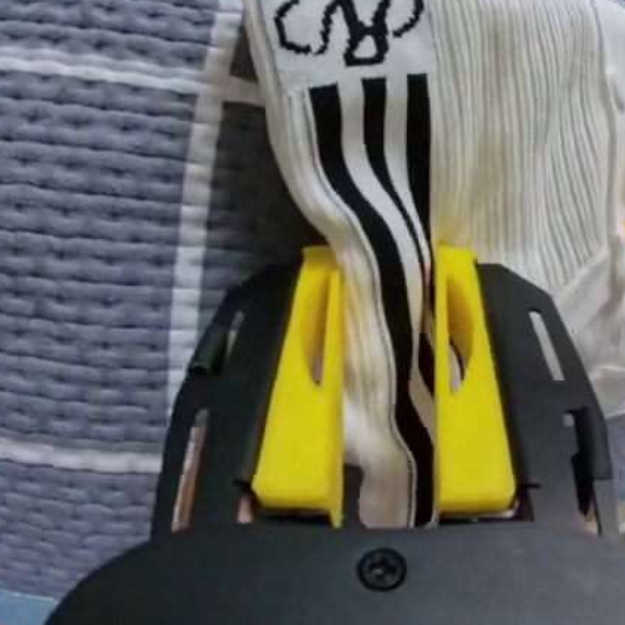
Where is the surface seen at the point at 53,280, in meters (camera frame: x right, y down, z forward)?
(-0.094, -0.008, 0.136)

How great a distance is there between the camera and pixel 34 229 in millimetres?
131

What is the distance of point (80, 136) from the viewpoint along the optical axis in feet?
0.420

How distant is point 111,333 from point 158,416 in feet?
0.119

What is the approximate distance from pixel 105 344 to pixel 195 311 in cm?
3.6

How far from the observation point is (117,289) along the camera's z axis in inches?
5.65

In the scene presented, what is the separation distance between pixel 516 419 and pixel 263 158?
4.86 inches

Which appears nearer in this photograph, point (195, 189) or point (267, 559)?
point (267, 559)

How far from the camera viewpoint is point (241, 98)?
0.141m

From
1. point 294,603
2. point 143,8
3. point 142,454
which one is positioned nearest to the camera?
point 294,603

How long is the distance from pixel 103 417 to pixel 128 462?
0.069 ft

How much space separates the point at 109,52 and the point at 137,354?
111 mm

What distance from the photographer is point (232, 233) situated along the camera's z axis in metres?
0.151

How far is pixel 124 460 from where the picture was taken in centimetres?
15.7

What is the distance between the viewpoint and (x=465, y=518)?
0.064 meters

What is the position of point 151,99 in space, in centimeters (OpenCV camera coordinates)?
(-6.1, -7.4, 13.2)

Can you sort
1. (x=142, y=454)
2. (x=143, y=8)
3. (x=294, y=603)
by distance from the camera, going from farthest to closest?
(x=142, y=454), (x=143, y=8), (x=294, y=603)

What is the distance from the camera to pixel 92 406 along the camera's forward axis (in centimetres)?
14.9

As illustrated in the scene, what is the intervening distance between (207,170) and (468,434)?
123 millimetres

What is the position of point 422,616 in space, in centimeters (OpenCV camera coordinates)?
(1.2, 4.1, 4.6)

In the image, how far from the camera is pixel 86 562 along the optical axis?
6.28 inches

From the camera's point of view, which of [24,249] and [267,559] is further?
[24,249]
